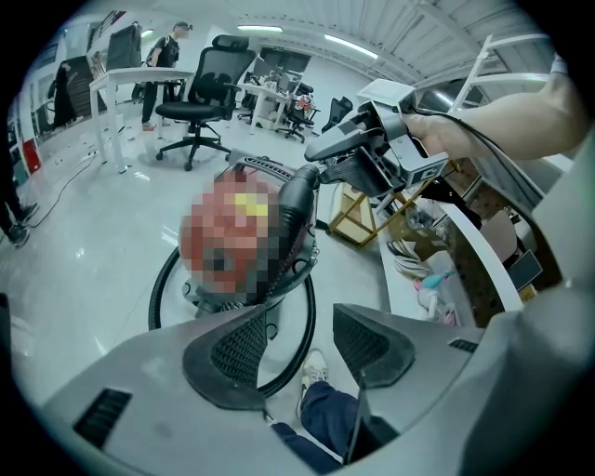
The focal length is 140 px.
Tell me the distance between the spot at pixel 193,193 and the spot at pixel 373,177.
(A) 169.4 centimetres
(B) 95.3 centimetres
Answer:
B
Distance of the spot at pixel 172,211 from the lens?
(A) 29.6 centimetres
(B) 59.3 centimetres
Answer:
B
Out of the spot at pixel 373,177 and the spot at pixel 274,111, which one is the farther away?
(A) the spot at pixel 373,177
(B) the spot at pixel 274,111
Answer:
B
